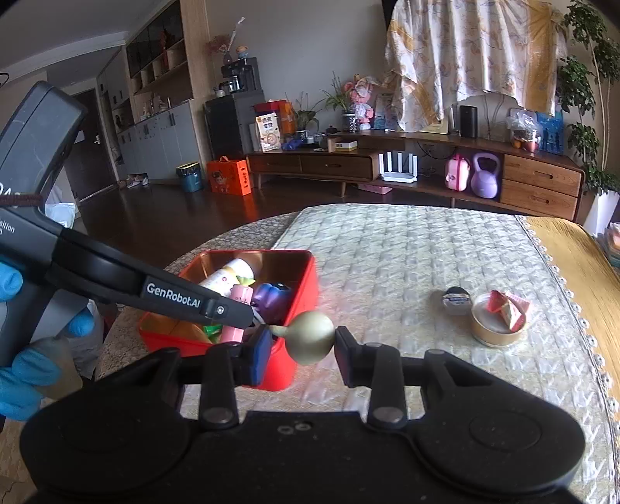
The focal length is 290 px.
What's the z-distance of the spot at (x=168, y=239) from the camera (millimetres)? Approx. 1927 mm
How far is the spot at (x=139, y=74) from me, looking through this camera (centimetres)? Approx. 281.9 cm
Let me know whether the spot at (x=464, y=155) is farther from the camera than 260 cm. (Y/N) N
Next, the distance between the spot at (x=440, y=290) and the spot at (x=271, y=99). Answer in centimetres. Approx. 247.1 cm
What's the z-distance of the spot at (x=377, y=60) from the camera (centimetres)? Approx. 155.9 cm
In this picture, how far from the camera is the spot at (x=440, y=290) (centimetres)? Approx. 36.9 cm
